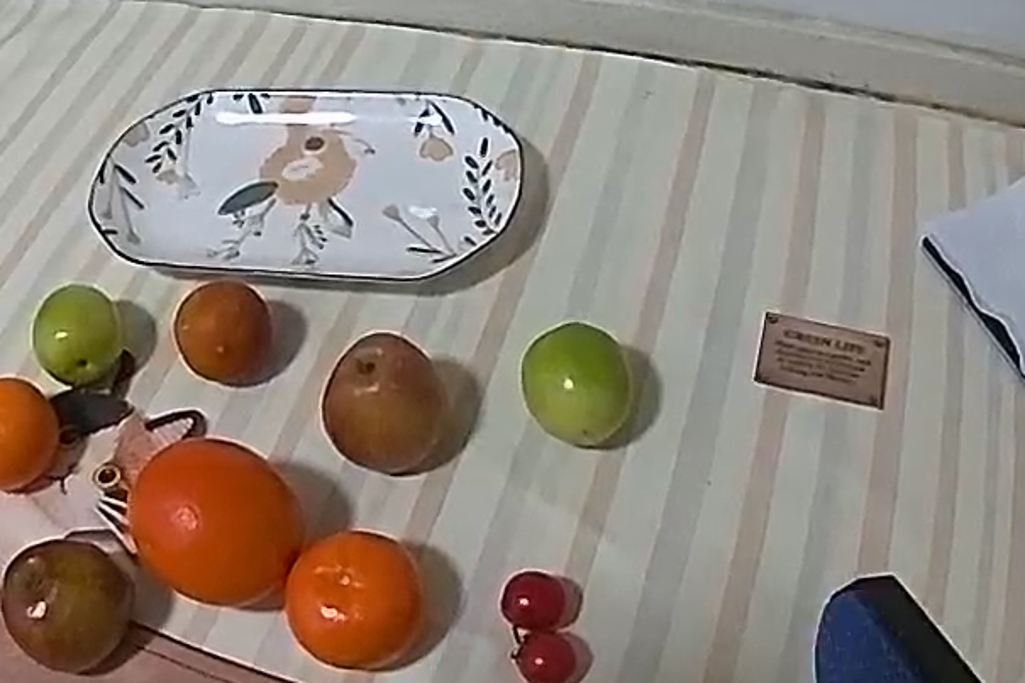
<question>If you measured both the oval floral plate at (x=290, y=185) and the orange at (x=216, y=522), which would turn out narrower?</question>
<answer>The orange.</answer>
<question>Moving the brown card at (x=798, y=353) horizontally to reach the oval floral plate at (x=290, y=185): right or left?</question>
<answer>Left.</answer>
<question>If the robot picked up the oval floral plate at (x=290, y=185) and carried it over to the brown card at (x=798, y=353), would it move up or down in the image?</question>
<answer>Down.</answer>
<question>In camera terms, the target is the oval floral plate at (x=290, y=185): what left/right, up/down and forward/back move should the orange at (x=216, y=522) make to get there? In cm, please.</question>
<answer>Right 1.7 cm / up 17.2 cm / forward 20.4 cm.</answer>
